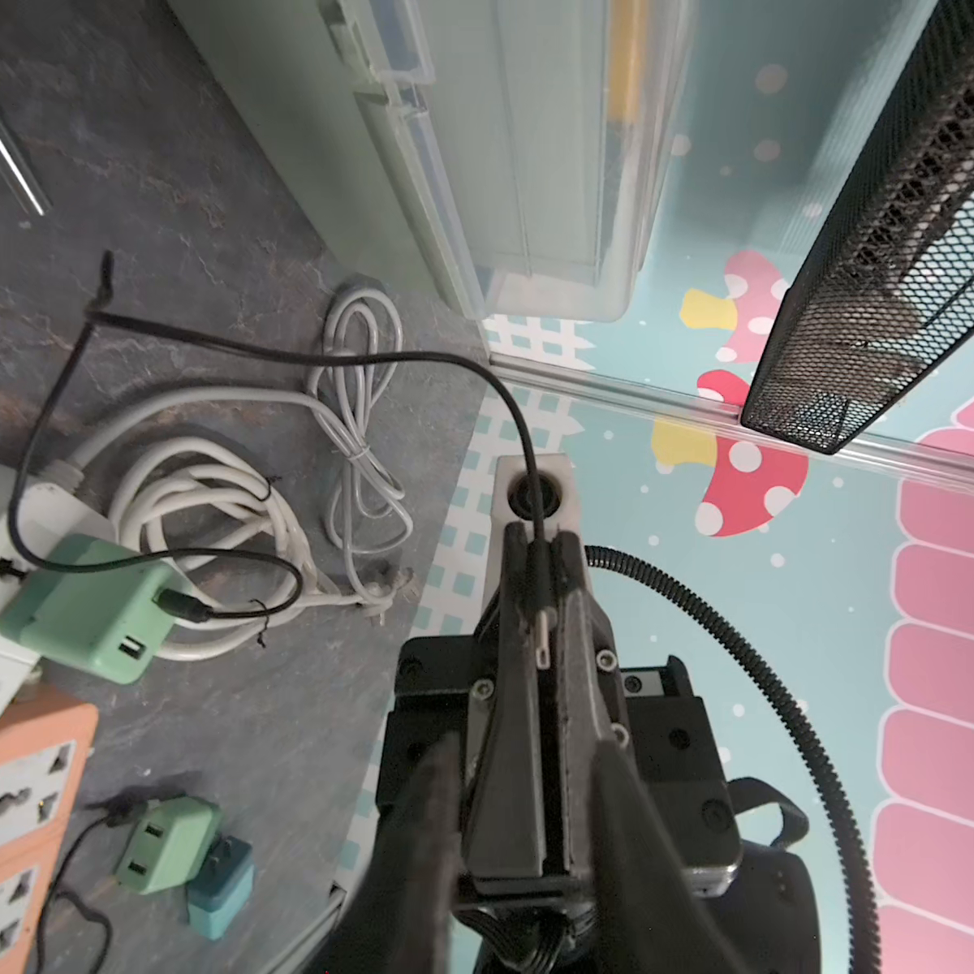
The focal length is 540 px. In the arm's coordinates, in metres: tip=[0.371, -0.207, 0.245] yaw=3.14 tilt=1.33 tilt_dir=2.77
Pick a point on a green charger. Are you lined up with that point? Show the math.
Green charger: at (94, 608)
Going straight down, the gripper lands: left of the image
Error right in the image ≈ 0.030 m
Error up in the image ≈ -0.070 m
Image right, in the arm's axes = (cos(yaw), sin(yaw)) = (cos(3.14), sin(3.14)) = (-1.000, 0.002)
Image up, in the arm's axes = (-sin(yaw), cos(yaw)) = (-0.002, -1.000)
Move = error right · image right + error up · image up = 0.030 · (-1.000, 0.002) + (-0.070) · (-0.002, -1.000) = (-0.030, 0.070) m
Goal = tip + move = (0.371, -0.207) + (-0.030, 0.070) = (0.341, -0.137) m
Distance to move = √((-0.030)² + 0.070²) = 0.076 m
Lined up (within 0.02 m)? 0.076 ≥ 0.02, so no
